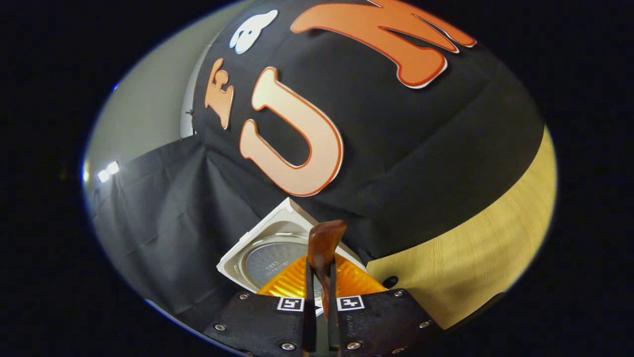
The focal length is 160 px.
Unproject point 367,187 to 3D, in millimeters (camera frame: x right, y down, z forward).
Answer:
(104, 12, 328)

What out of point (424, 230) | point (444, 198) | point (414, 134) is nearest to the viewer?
point (414, 134)

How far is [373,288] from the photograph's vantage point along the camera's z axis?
0.074 m

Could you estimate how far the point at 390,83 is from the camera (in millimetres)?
185

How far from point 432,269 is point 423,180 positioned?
280mm

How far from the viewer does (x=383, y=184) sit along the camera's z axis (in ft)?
1.010

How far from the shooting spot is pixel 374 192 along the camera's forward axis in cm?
32.8

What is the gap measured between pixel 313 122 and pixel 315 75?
11.0 centimetres

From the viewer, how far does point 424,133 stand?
21.1 cm

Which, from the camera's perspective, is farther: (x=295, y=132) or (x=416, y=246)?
(x=416, y=246)

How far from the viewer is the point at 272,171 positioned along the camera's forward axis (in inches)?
17.66

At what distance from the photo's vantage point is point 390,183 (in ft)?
0.978

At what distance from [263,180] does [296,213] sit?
0.371 meters

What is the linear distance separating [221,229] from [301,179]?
1.625ft

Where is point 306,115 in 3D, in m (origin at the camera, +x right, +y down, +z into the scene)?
(-0.025, -0.152, 0.292)

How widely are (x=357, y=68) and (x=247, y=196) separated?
660mm

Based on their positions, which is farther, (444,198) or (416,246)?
(416,246)

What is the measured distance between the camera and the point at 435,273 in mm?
253

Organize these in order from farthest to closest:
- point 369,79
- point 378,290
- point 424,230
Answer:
point 424,230 → point 369,79 → point 378,290

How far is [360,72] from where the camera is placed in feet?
0.637

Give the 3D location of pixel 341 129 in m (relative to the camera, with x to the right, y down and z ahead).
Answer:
(0.041, -0.111, 0.279)

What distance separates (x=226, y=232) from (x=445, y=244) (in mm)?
820

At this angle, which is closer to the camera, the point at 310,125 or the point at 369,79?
the point at 369,79
